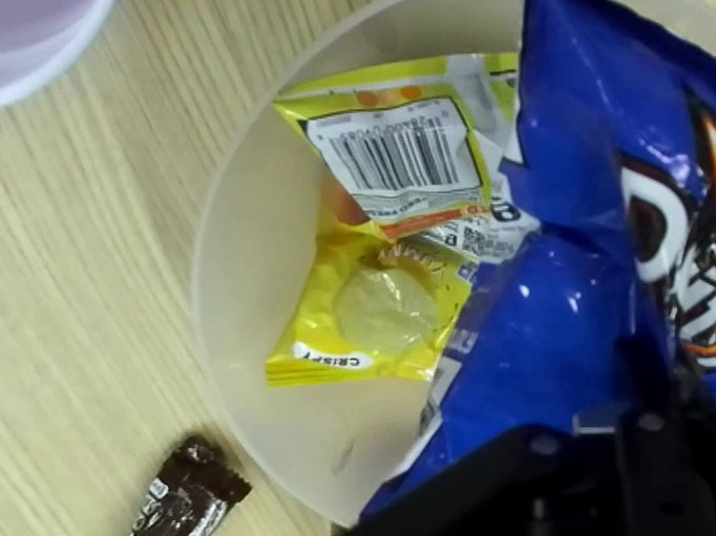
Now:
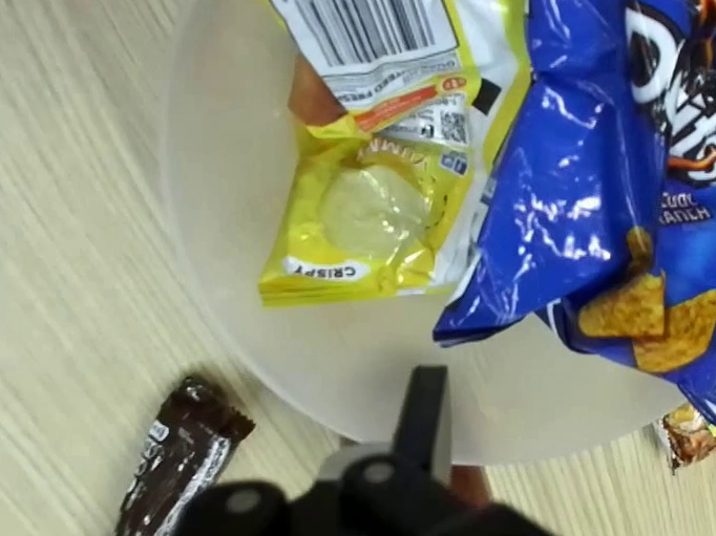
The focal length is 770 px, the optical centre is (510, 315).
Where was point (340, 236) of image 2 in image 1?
[350, 329]
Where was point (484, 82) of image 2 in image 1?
[507, 206]
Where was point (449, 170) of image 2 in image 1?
[465, 281]
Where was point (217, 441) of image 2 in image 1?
[215, 503]
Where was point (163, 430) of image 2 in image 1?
[163, 488]
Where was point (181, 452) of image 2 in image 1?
[178, 511]
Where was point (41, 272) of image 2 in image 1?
[57, 336]
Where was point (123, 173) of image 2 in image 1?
[143, 249]
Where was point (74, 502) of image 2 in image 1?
out of view
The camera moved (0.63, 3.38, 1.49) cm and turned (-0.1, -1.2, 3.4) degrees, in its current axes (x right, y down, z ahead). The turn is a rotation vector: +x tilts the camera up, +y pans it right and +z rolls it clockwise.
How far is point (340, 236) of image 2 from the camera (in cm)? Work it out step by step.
Same point in image 1: (350, 329)
Lens distortion: small
With the camera's turn undone = (350, 329) rotated by (0.1, 1.2, -3.4) degrees = (368, 337)
Shift in y = 337 - 236 = 101 px
Pixels from centre = 337 - 315 = 22 px
Depth = (focal length * move down - pixels from centre * move ahead) / shift = (770 * 3.38 - 22 * 1.49) / 101 = (2602.6 - 32.78) / 101 = 2569.82 / 101 = 25.4 cm
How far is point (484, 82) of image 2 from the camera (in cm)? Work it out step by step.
Same point in image 1: (507, 206)
Lens distortion: small
With the camera's turn undone = (507, 206) rotated by (0.1, 1.2, -3.4) degrees = (517, 205)
Shift in y = 205 - 82 = 123 px
Pixels from centre = 205 - 315 = -110 px
Depth = (focal length * move down - pixels from centre * move ahead) / shift = (770 * 3.38 - (-110) * 1.49) / 123 = (2602.6 - (-163.9)) / 123 = 2766.5 / 123 = 22.5 cm
